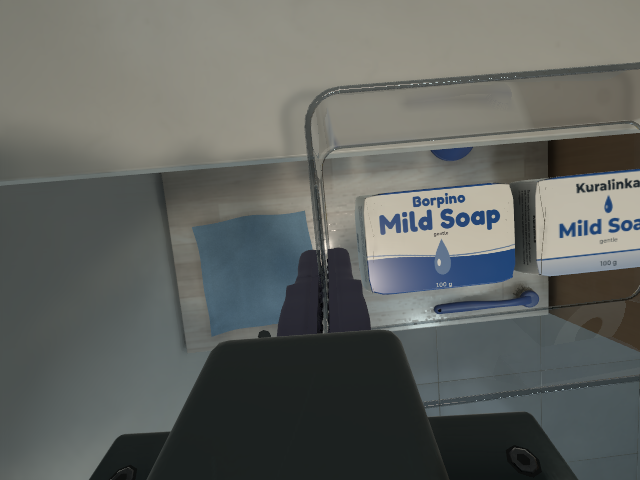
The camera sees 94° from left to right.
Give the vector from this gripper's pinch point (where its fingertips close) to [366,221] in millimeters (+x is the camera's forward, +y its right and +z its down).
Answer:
(7, 24, -23)

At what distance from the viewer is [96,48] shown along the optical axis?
8.61 inches

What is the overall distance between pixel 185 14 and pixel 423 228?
0.23 m

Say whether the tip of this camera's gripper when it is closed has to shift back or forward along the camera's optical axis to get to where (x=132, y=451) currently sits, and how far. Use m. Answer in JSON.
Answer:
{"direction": "back", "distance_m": 0.112}

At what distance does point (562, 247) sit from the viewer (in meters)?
0.18

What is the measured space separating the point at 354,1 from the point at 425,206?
17.0cm

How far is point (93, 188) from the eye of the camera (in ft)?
1.53

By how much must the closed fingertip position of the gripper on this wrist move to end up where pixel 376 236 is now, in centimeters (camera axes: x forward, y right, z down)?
(0.7, 3.0, -1.5)

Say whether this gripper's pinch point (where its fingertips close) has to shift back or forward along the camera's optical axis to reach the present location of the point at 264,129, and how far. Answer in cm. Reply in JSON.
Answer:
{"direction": "forward", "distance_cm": 6.3}

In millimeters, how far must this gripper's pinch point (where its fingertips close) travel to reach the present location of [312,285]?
41

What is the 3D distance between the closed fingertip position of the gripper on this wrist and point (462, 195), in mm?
90

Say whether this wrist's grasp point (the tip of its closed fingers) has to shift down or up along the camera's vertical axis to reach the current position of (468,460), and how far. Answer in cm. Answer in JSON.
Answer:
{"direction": "down", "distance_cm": 2.4}

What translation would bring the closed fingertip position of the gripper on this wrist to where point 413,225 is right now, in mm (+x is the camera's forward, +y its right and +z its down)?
(8, 52, -21)

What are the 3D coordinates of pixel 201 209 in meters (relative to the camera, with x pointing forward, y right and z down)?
(0.684, -0.270, -0.070)

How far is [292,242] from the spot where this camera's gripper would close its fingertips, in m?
0.54

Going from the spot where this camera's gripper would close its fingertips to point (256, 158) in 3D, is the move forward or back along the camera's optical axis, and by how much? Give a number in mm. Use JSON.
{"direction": "forward", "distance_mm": 65}

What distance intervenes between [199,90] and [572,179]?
10.12 inches

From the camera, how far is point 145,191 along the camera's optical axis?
618mm

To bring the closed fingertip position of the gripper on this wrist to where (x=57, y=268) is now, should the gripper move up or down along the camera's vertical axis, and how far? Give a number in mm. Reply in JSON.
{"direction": "down", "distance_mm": 24}

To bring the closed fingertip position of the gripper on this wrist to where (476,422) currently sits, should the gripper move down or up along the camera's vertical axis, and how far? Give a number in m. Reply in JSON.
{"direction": "down", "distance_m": 0.021}
